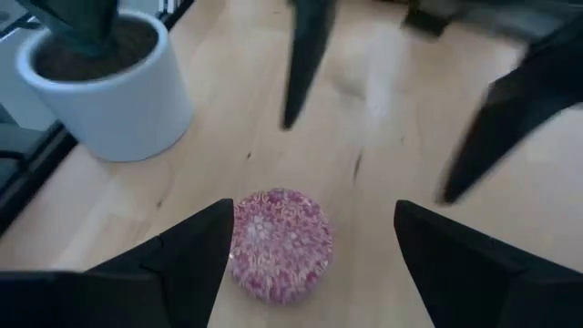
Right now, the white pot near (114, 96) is 15.8 cm from the gripper tips.
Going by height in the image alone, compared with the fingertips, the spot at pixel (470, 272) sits lower.
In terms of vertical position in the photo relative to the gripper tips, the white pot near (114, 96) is further up.
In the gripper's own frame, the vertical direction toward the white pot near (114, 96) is up.
